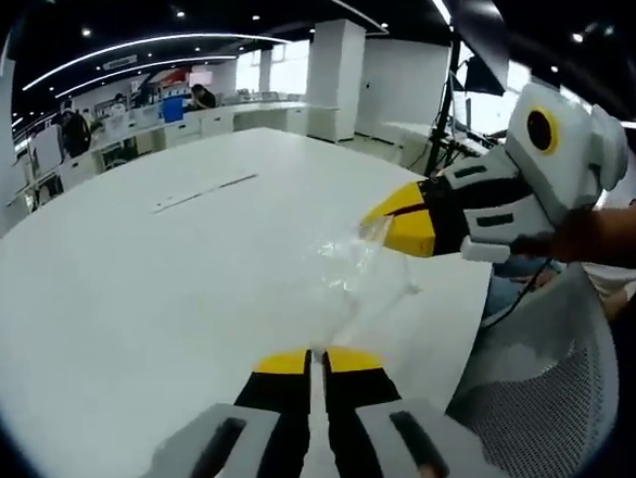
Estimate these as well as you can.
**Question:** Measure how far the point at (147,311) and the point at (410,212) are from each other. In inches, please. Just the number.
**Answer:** 12.3

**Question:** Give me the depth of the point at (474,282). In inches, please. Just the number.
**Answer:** 12.5

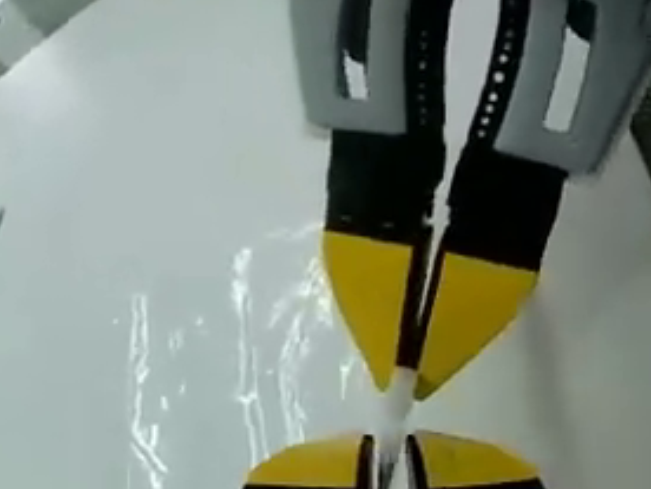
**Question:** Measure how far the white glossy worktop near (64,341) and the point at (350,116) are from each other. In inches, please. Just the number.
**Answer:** 12.2

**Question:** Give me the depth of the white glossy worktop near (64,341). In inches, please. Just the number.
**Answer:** 12.8

